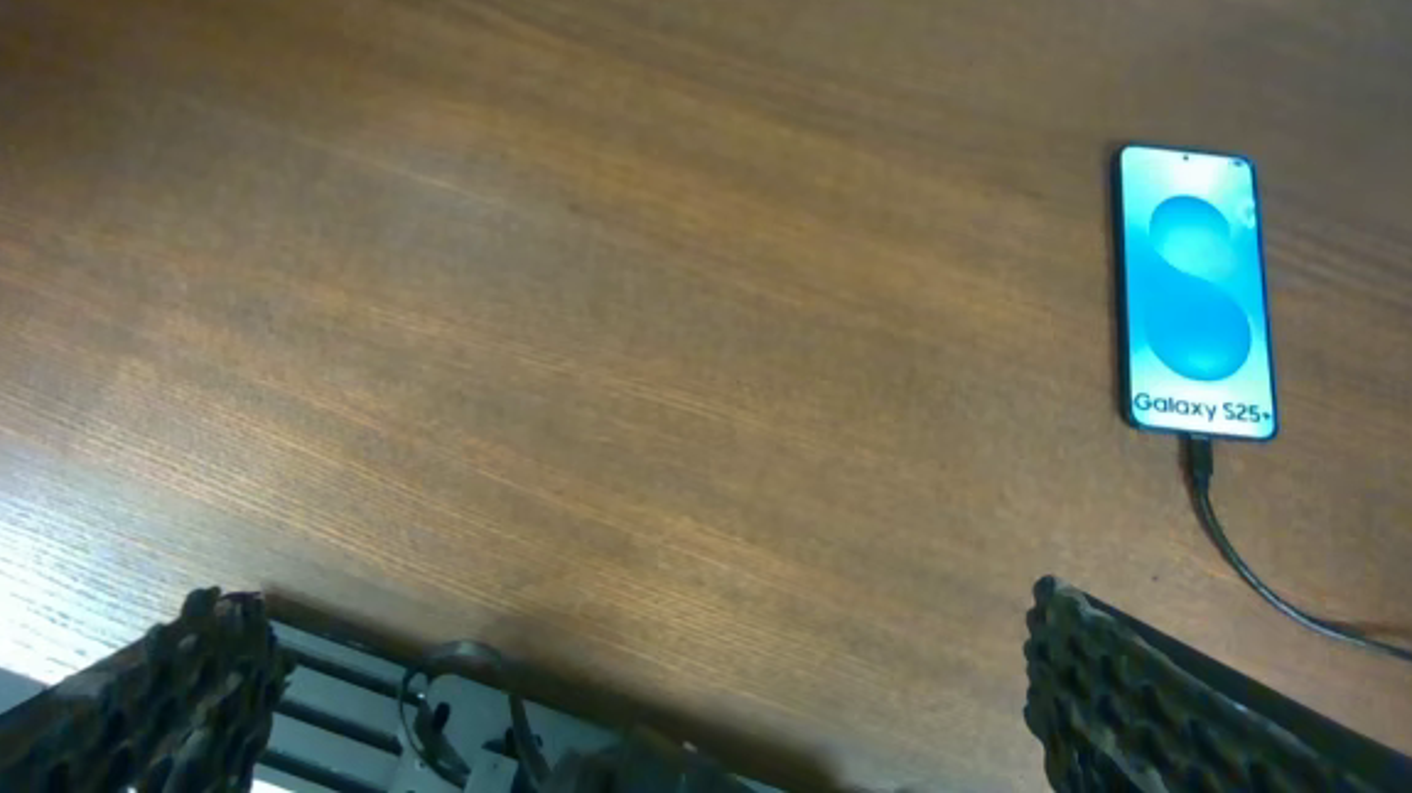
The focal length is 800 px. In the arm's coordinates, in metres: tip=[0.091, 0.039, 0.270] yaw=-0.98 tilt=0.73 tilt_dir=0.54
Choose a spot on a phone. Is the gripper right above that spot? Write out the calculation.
Phone: pixel (1189, 227)
Where the gripper would land: (625, 588)
Error right in the picture ≈ 0.296 m
Error up in the picture ≈ 0.187 m
Picture right, in the arm's axes = (cos(yaw), sin(yaw)) = (cos(-0.98), sin(-0.98)) = (0.557, -0.830)
Picture up, in the arm's axes = (-sin(yaw), cos(yaw)) = (0.830, 0.557)
Move = error right · picture right + error up · picture up = 0.296 · (0.557, -0.830) + 0.187 · (0.830, 0.557) = (0.320, -0.142) m
Target = tip + move = (0.091, 0.039) + (0.320, -0.142) = (0.411, -0.103) m
Length of the move = √(0.320² + (-0.142)²) = 0.350 m
Lined up (within 0.02 m)? 0.350 ≥ 0.02, so no
